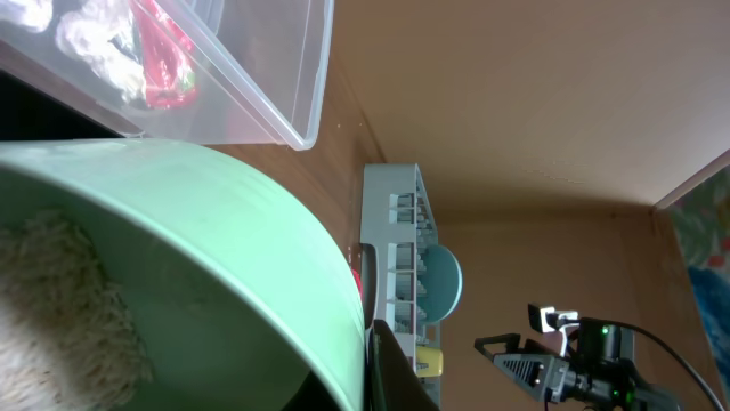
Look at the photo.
Nearer to camera: the spot at (x=348, y=113), or the spot at (x=497, y=193)?
=> the spot at (x=348, y=113)
which one is more distant the spot at (x=447, y=217) or the spot at (x=559, y=344)
=> the spot at (x=447, y=217)
which of the spot at (x=503, y=347) and the spot at (x=294, y=118) does the camera see from farther away
=> the spot at (x=503, y=347)
